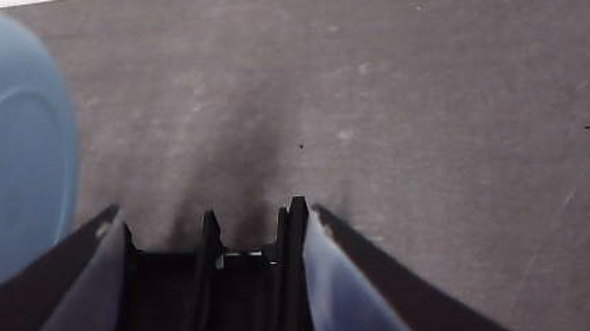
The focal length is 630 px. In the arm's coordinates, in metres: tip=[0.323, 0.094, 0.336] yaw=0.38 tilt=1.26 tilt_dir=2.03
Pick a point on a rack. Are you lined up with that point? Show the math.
Rack: pixel (219, 310)
Spot straight below the gripper: below the picture
Offset right in the picture ≈ -0.067 m
Offset up in the picture ≈ 0.172 m
Picture right, in the arm's axes = (cos(yaw), sin(yaw)) = (cos(0.38), sin(0.38)) = (0.929, 0.371)
Picture up, in the arm's axes = (-sin(yaw), cos(yaw)) = (-0.371, 0.929)
Move = offset right · picture right + offset up · picture up = -0.067 · (0.929, 0.371) + 0.172 · (-0.371, 0.929) = (-0.126, 0.135) m
New position = tip + move = (0.323, 0.094) + (-0.126, 0.135) = (0.197, 0.229) m
Distance to move = √((-0.126)² + 0.135²) = 0.185 m
Lined up (within 0.02 m)? 0.185 ≥ 0.02, so no
